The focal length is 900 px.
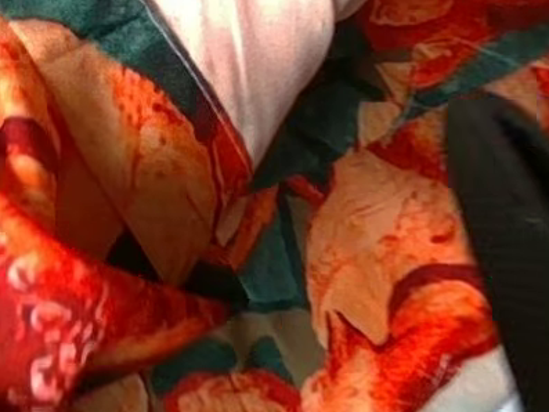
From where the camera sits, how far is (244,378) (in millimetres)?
257

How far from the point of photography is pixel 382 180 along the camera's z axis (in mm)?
267

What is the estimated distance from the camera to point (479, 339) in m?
0.271

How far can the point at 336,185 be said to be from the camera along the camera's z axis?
262 millimetres

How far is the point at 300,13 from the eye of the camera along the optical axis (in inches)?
8.19

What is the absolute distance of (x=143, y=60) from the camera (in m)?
0.191

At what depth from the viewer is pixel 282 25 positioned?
206 millimetres

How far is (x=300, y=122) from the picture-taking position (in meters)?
0.250
